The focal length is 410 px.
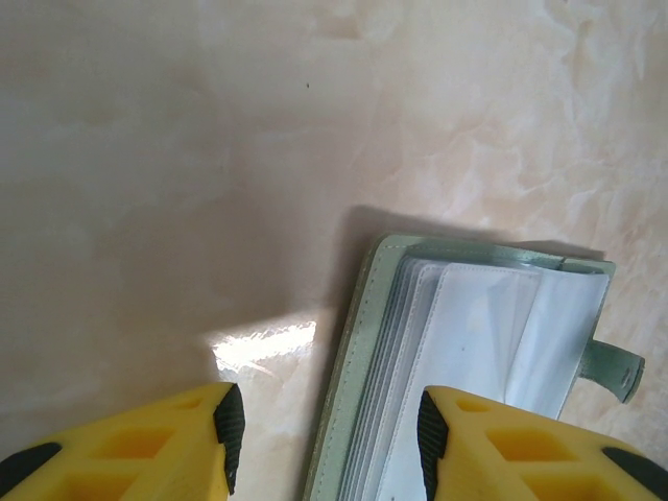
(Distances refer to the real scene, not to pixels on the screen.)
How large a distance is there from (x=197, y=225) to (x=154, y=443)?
0.04 meters

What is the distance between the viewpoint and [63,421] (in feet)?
0.27

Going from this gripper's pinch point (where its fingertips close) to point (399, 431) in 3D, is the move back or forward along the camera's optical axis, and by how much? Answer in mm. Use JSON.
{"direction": "forward", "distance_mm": 26}

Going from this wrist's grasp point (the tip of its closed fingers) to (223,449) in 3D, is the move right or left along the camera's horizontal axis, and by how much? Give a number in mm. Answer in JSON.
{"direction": "left", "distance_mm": 21}

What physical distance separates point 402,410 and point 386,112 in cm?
8.3

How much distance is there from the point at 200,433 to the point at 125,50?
0.07 metres

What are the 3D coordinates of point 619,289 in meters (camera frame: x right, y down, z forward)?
(0.159, 0.019, 0.221)

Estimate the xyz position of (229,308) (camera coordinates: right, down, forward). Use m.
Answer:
(-0.023, 0.013, 0.095)

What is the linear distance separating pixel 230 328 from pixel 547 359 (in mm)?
145

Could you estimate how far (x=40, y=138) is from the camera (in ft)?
0.22

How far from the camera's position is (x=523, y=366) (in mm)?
160

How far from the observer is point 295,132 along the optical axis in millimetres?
92

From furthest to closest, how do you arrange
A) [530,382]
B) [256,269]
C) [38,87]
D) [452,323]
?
[530,382] > [452,323] > [256,269] > [38,87]

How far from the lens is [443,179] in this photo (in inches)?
4.81

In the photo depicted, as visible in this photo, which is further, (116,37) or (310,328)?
(310,328)

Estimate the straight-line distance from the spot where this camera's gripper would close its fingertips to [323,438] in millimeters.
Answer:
31

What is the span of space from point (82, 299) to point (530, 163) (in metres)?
0.14

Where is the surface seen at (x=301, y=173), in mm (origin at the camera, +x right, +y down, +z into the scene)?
(-6, -19, 96)

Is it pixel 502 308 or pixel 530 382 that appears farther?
pixel 530 382

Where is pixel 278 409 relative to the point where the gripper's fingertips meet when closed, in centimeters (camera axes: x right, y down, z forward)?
(-1.4, 0.8, 1.7)

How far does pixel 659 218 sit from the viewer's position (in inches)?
8.87

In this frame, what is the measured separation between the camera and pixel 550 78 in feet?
0.45

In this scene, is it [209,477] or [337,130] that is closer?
[209,477]

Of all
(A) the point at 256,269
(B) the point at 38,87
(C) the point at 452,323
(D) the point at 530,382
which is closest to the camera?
(B) the point at 38,87

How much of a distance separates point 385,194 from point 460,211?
1.29 inches

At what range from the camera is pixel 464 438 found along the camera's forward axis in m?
0.07

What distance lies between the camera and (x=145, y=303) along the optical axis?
0.276 ft
